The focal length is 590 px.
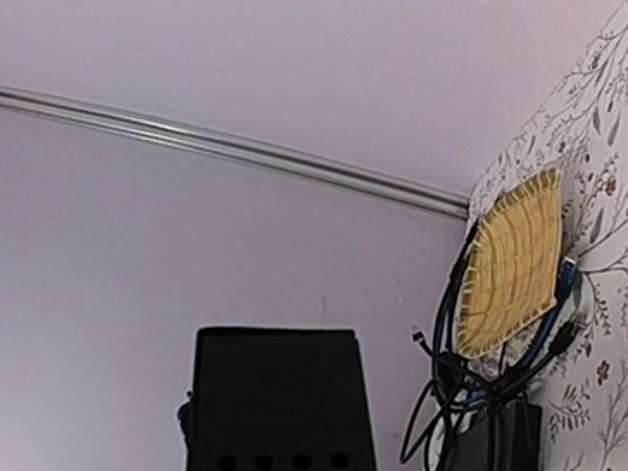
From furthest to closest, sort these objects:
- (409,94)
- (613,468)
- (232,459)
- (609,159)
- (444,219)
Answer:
(444,219), (409,94), (609,159), (613,468), (232,459)

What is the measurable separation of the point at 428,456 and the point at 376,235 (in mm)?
340

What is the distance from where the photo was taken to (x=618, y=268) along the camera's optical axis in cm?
39.6

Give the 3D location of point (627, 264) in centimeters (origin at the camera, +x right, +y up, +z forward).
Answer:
(22.6, -1.9, 38.4)

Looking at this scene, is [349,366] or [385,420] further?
[385,420]

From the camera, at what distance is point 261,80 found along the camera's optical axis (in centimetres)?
73.9

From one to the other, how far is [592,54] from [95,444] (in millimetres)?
770

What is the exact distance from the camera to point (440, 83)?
2.157 feet

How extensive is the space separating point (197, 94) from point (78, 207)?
255 mm

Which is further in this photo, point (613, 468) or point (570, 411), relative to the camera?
point (570, 411)

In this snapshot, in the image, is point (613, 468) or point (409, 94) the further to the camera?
point (409, 94)

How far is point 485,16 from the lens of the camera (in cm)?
53.8

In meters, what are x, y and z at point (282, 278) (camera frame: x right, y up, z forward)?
(-0.046, -0.062, 0.846)

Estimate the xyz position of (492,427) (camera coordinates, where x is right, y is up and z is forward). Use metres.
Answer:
(0.155, -0.163, 0.473)

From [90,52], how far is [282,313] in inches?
17.92

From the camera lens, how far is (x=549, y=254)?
472mm

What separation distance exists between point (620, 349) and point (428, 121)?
0.44m

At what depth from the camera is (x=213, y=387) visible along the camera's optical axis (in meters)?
0.09

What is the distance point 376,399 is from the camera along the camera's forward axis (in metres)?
0.80

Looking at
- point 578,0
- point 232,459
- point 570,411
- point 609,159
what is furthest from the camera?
point 578,0

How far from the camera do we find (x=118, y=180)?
0.87m

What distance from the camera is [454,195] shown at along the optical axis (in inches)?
35.35
